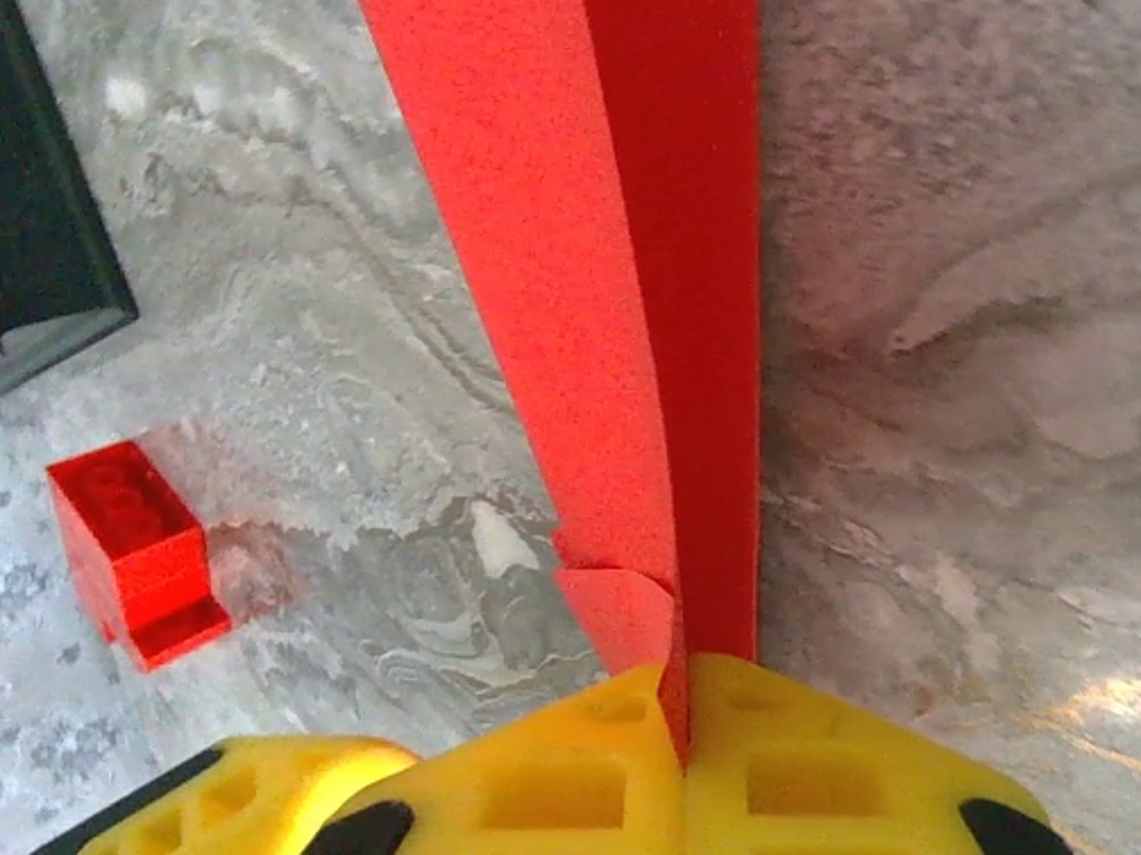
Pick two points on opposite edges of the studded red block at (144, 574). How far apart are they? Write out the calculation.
Physical size ≈ 9.0 cm
Edges: (104, 447), (170, 657)
Apparent size = √((170 − 104)² + (657 − 447)²) = 220 px
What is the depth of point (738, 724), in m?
0.076
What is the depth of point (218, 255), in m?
0.242
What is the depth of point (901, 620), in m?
0.122
